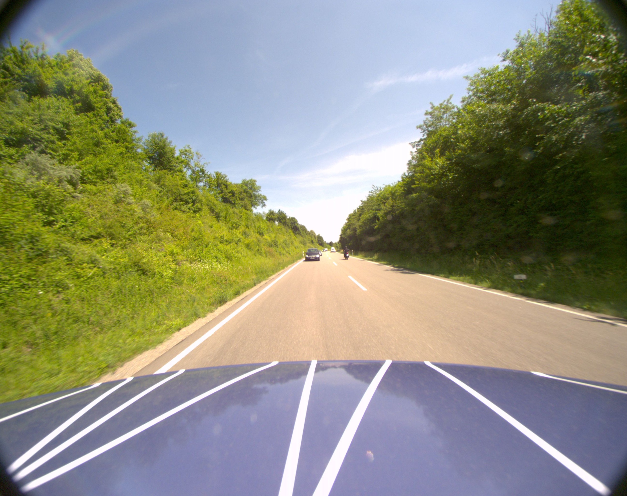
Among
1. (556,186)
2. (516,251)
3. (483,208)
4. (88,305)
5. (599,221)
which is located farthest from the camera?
(483,208)

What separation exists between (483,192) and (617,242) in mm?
6538

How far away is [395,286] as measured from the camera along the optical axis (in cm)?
936

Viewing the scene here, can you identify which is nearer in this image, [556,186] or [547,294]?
[547,294]

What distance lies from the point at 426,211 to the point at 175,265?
20401 millimetres

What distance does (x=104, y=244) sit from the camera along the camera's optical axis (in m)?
9.79

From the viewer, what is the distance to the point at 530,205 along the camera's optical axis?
10.4 meters

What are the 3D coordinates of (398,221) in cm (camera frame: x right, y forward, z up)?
(1069, 2808, 363)

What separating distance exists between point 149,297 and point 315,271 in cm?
996

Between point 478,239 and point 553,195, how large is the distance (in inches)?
205

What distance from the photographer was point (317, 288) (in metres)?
9.17

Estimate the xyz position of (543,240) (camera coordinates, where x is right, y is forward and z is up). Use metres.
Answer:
(10.47, 10.09, 0.45)

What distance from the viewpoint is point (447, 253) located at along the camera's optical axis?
58.6ft

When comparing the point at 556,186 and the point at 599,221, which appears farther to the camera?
the point at 556,186

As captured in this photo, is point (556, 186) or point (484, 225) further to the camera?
point (484, 225)

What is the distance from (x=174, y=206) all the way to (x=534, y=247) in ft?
95.6

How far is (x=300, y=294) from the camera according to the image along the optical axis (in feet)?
26.5

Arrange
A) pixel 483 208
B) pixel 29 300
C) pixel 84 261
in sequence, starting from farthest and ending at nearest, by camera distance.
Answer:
1. pixel 483 208
2. pixel 84 261
3. pixel 29 300

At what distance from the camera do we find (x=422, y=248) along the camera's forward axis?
22.1 m

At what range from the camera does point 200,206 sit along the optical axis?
27.3 metres

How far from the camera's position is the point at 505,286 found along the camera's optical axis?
26.9 ft

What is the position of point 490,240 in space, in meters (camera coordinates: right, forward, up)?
(10.89, 13.66, 0.64)

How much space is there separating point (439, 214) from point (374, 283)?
40.7ft
